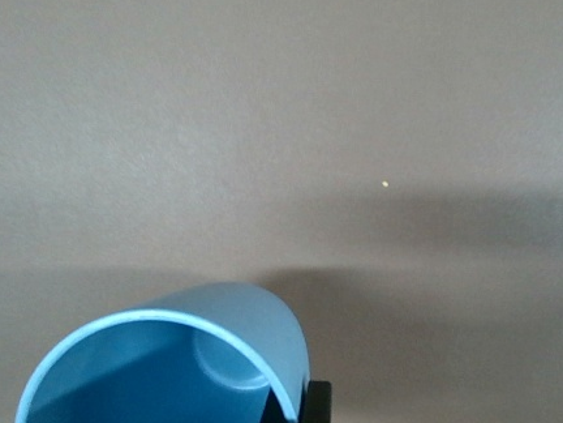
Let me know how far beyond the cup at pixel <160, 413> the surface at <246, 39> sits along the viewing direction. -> about 0.065 meters
